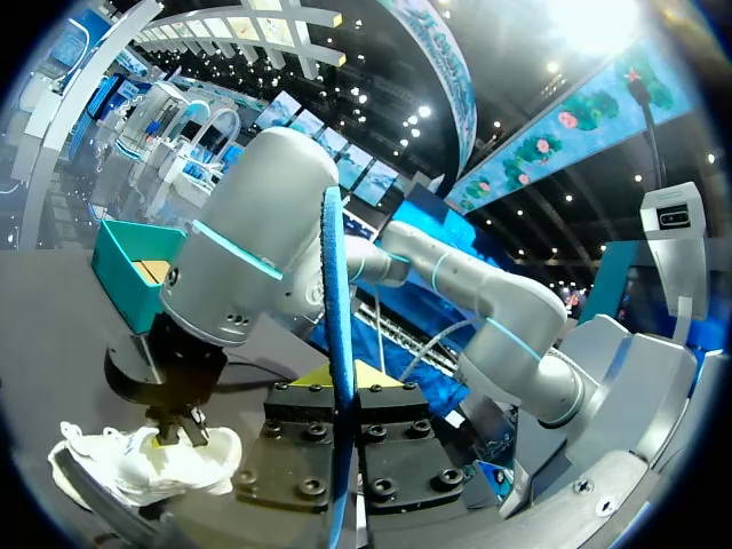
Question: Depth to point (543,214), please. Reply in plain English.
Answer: The camera sees point (543,214) at a depth of 429.9 centimetres.

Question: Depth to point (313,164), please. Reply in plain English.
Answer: The camera sees point (313,164) at a depth of 17.7 centimetres.

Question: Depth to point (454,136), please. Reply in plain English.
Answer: The camera sees point (454,136) at a depth of 409.5 centimetres.

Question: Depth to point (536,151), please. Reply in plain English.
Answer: The camera sees point (536,151) at a depth of 289.2 centimetres.

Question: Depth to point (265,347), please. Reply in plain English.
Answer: The camera sees point (265,347) at a depth of 75.6 centimetres.

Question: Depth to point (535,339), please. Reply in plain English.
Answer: The camera sees point (535,339) at a depth of 25.8 centimetres.

